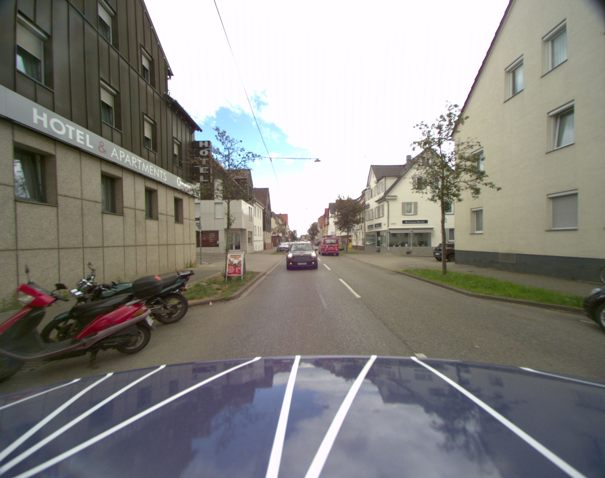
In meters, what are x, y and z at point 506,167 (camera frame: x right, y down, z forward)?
(9.04, -3.16, 10.22)

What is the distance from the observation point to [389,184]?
83.7 ft

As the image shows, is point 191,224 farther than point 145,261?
Yes

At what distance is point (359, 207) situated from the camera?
29.9 meters

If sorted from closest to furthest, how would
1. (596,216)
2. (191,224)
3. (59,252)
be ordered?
(59,252) → (596,216) → (191,224)

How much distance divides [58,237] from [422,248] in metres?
27.2

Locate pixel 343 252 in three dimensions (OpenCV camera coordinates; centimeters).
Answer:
(508, 170, 2783)

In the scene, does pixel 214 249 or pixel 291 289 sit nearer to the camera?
pixel 291 289

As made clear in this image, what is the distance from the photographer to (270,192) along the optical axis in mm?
45777

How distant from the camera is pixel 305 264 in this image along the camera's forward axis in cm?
1207

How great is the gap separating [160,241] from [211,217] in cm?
1526

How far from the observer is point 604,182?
700 centimetres

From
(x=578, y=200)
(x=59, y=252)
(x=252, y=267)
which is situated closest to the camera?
(x=59, y=252)

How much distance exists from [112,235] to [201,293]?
3696 mm

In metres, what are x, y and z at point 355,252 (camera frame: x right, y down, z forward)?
(6.17, 1.61, 26.22)

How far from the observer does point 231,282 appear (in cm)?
880

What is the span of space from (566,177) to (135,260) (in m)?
15.8

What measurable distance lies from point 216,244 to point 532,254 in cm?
2482

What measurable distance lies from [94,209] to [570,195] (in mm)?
15808

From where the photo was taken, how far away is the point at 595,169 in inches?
283

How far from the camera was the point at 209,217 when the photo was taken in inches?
973

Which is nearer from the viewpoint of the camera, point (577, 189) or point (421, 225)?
point (577, 189)

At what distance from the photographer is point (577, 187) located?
7631 mm
